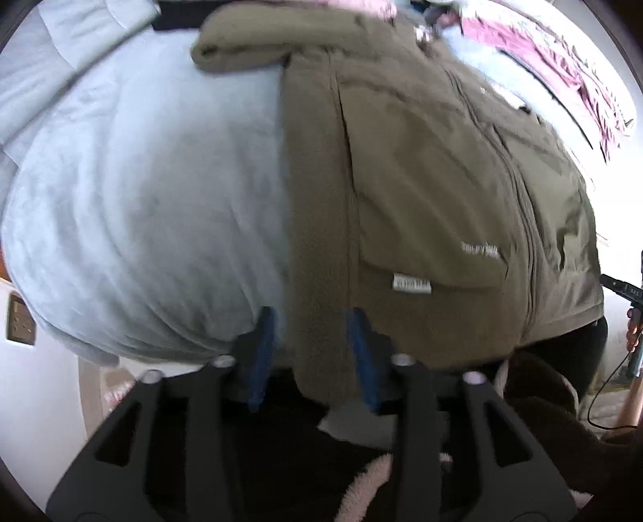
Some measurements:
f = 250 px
Of the two, the surface at (135,213) and the surface at (384,76), which is closest to the camera?
the surface at (135,213)

Of the two, the surface at (348,205) and the surface at (430,90), which is closest to the camera?
the surface at (348,205)

Estimate the camera's range to the surface at (448,287). A rough figure will do.
6 inches

If I'm looking through this camera, how far away is the surface at (407,180)? A rough figure will do.
7 inches

dist the surface at (430,90) to the surface at (135,213)? A rough figure will do.
16 inches

Say how far the surface at (407,180) is from the surface at (384,76). A rough figure will do.
8 inches

